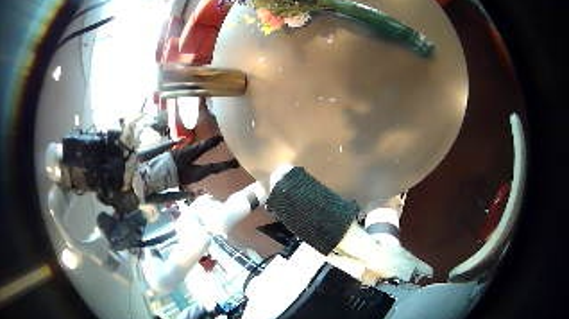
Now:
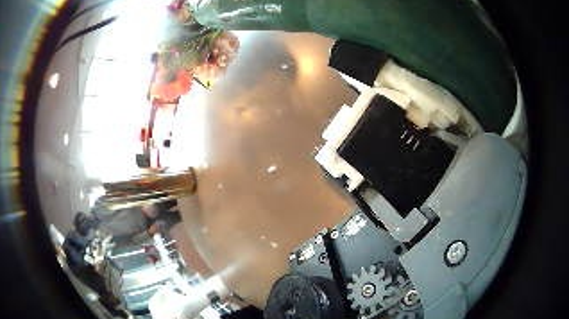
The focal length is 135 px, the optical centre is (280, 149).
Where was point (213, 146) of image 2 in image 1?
[272, 41]
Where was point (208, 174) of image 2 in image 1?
[264, 65]
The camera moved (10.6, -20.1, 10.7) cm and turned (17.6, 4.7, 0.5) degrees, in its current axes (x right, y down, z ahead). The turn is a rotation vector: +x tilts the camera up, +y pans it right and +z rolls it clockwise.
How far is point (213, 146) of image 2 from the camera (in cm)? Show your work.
Same point in image 1: (272, 41)
Lens distortion: too large to triangulate
Estimated depth: about 31.3 cm
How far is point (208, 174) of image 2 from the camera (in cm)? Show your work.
Same point in image 1: (264, 65)
Lens distortion: too large to triangulate
Estimated depth: about 32.8 cm
